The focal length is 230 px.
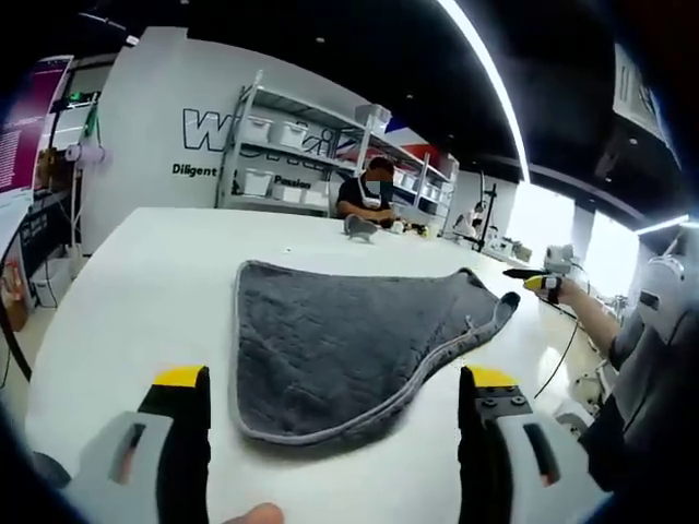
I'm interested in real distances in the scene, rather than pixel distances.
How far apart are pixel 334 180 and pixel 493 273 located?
268.0cm

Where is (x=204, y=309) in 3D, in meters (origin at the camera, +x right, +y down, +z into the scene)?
(-0.180, 0.059, 0.257)

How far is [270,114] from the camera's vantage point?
218.3cm

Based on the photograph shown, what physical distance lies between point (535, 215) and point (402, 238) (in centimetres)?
552.1

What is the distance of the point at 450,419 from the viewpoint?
172 mm

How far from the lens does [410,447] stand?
141mm

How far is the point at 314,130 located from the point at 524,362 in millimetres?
3183

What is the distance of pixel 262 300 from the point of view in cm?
29.8

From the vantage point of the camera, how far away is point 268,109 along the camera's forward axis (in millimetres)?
2134

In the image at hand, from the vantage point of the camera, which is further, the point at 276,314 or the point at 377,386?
the point at 276,314

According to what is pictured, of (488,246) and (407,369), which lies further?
(488,246)

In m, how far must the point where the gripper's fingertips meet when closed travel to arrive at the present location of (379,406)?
0.083

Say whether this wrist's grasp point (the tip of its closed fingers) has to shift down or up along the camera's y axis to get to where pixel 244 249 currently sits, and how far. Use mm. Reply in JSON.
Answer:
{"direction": "up", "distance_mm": 86}

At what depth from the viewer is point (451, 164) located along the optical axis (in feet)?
14.715

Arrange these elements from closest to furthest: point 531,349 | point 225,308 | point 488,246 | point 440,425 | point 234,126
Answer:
1. point 440,425
2. point 225,308
3. point 531,349
4. point 234,126
5. point 488,246

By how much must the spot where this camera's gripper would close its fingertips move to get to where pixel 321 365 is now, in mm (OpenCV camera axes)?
(-19, 49, 88)

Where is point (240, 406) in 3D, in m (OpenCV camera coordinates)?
(-0.078, 0.108, 0.138)

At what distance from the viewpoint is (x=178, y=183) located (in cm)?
190.0

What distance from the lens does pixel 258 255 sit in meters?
0.489

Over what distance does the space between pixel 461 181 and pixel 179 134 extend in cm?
635.5

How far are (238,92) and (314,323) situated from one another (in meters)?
2.813

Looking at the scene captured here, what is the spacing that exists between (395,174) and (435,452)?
3613 millimetres

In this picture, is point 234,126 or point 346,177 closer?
point 234,126

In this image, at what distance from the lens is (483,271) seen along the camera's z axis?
957 mm

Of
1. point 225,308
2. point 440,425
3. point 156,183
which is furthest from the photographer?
point 156,183

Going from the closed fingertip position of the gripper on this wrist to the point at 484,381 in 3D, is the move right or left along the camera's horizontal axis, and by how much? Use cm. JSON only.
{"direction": "right", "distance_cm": 7.0}

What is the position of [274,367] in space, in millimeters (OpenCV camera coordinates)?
(-63, 96, 192)
